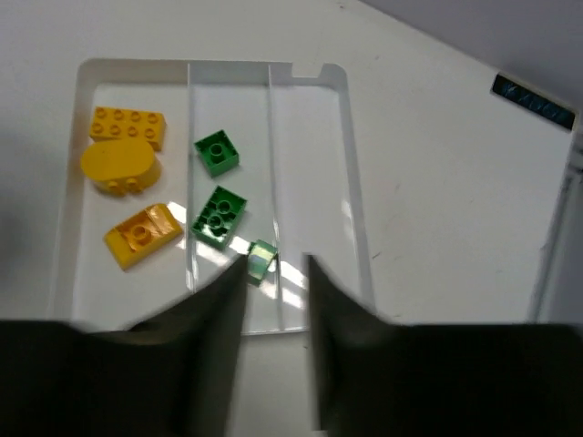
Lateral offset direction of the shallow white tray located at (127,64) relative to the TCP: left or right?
Left.
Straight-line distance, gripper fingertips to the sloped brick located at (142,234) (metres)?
0.21 m.
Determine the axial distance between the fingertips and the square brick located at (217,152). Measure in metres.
0.20 m.
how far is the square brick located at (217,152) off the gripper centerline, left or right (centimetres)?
7 cm to the left.
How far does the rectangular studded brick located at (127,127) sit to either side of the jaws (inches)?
6 in to the left.
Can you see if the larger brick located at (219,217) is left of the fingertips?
Yes.
